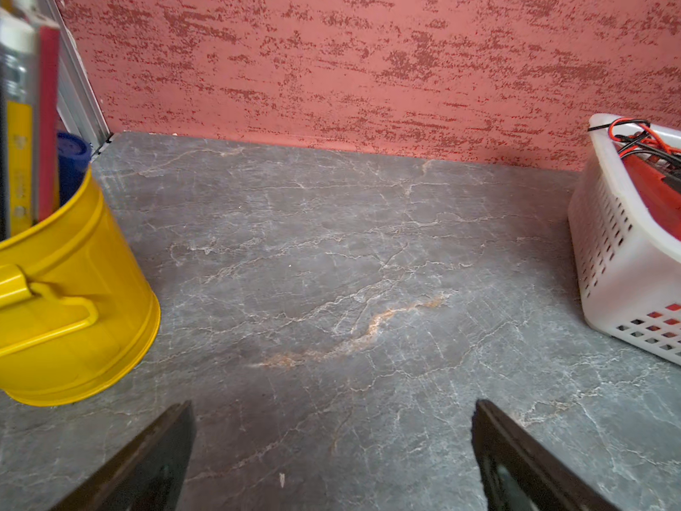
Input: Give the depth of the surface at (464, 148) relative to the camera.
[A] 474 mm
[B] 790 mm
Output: [A]
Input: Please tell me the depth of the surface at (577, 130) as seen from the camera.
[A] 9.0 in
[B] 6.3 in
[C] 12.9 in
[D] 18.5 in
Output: [D]
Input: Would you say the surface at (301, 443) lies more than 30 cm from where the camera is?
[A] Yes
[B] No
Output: [B]
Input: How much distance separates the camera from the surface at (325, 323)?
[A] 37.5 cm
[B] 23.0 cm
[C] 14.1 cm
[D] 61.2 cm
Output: [B]
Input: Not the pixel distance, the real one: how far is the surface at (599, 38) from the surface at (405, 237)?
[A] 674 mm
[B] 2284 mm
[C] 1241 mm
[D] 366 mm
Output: [D]
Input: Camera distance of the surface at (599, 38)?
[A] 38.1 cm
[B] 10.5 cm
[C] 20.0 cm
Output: [A]
